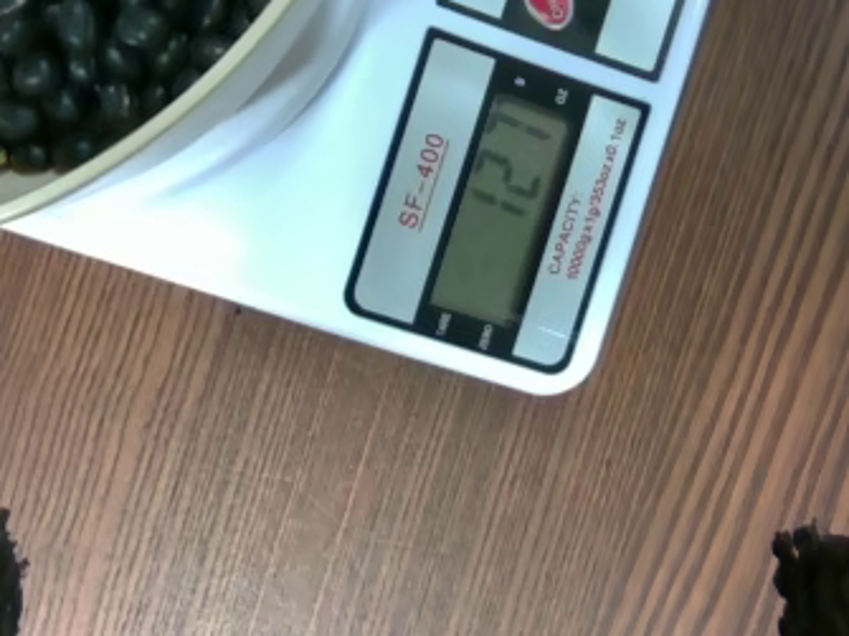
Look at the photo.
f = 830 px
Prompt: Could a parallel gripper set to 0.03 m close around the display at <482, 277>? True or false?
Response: True

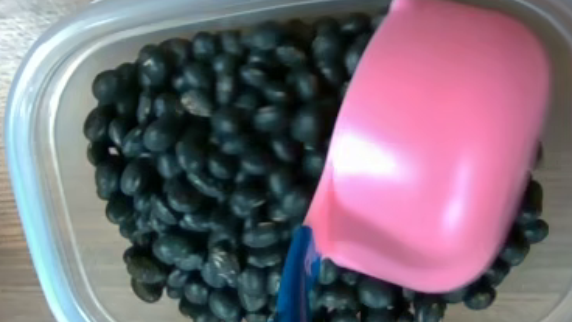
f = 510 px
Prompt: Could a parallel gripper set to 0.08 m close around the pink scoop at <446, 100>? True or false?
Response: True

